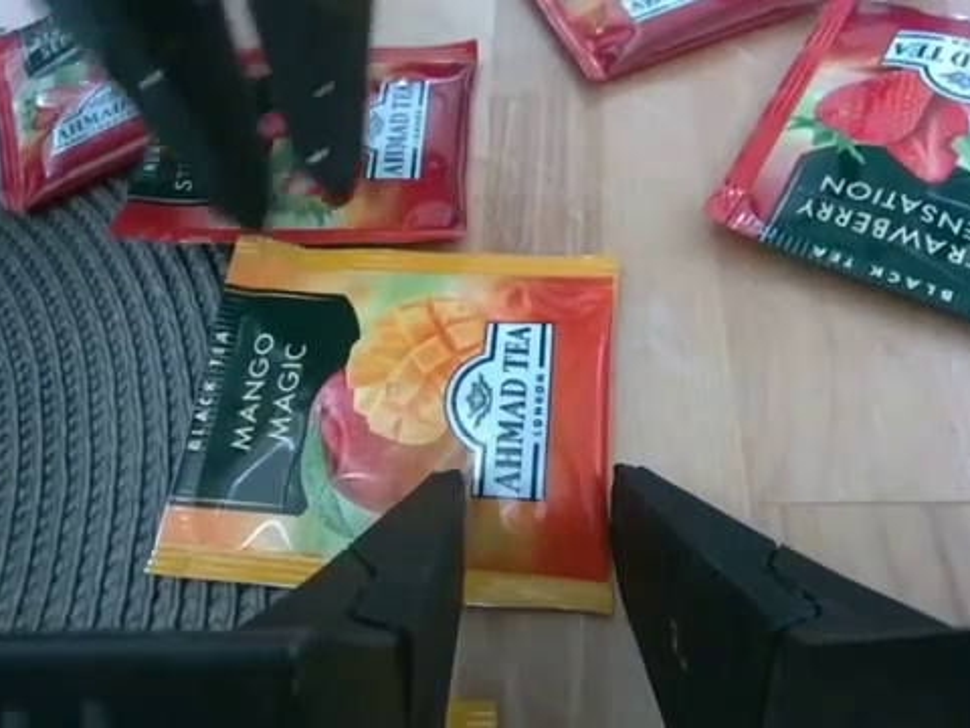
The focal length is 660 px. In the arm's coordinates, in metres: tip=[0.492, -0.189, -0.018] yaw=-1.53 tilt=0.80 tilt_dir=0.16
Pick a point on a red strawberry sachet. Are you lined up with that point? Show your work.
Red strawberry sachet: pixel (922, 162)
Where the gripper would land if it went straight down: (533, 484)
Error right in the image ≈ 0.076 m
Error up in the image ≈ 0.058 m
Image right, in the arm's axes = (cos(yaw), sin(yaw)) = (cos(-1.53), sin(-1.53)) = (0.041, -0.999)
Image up, in the arm's axes = (-sin(yaw), cos(yaw)) = (0.999, 0.041)
Move = error right × image right + error up × image up = 0.076 × (0.041, -0.999) + 0.058 × (0.999, 0.041) = (0.061, -0.074) m
Goal = tip + move = (0.492, -0.189) + (0.061, -0.074) = (0.553, -0.263) m
Distance to move = √(0.061² + (-0.074)²) = 0.096 m
Lined up (within 0.02 m)? 0.096 ≥ 0.02, so no
